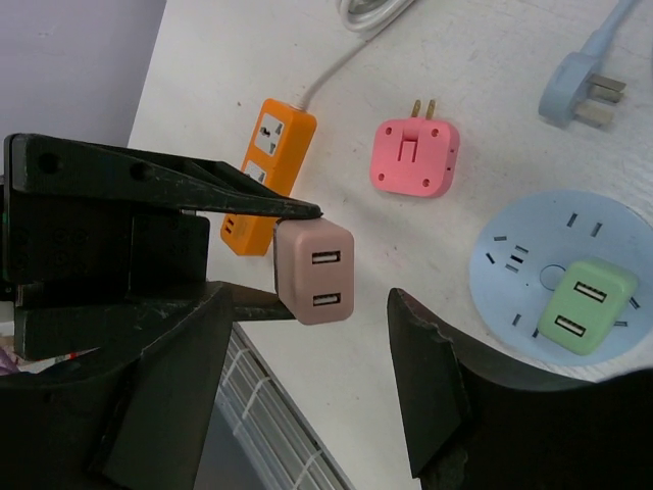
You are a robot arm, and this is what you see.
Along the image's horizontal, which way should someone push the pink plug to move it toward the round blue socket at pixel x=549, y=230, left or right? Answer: right
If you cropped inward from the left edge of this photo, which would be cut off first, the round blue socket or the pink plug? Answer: the pink plug
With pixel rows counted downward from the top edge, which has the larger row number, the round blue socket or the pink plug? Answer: the round blue socket
